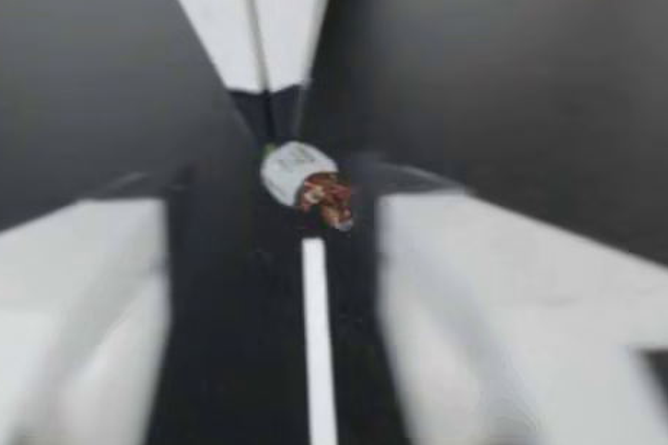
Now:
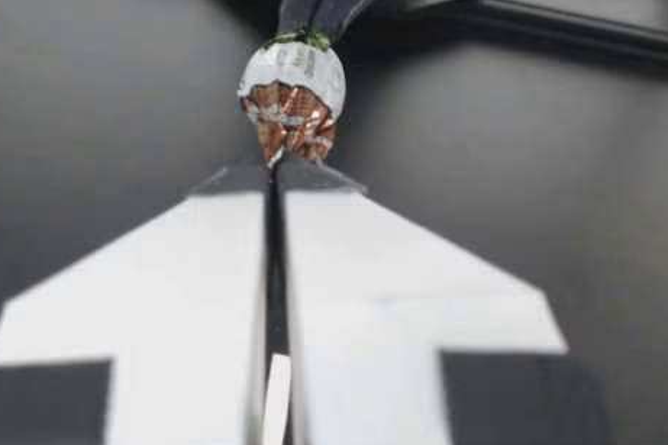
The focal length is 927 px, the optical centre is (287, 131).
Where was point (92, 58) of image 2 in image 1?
[92, 31]
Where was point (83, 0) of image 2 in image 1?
out of view
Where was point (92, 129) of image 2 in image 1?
[110, 93]
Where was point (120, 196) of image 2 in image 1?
[150, 143]
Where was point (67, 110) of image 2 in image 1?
[84, 83]
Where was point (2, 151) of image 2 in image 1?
[38, 134]
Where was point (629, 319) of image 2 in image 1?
[624, 123]
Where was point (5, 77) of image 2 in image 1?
[21, 70]
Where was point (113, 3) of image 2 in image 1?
out of view
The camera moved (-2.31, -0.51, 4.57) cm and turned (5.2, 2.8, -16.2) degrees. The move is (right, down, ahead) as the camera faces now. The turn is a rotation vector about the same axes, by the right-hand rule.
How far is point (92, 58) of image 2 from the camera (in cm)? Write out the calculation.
Same point in image 1: (92, 31)
Lens distortion: small
Corrected for the turn = (92, 31) rotated by (-5.2, -2.8, 16.2) degrees = (71, 57)
Parallax in x = 71 - 92 = -21 px
Pixels from centre = 71 - 287 = -216 px
Depth = (focal length * move right - pixels from centre * move ahead) / parallax = (927 * (-2.31) - (-216) * 4.57) / (-21) = (-2141.37 - (-987.12)) / (-21) = -1154.25 / (-21) = 55.0 cm
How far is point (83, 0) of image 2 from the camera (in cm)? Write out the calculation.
Same point in image 1: out of view, so can't triangulate
Depth: about 60.4 cm
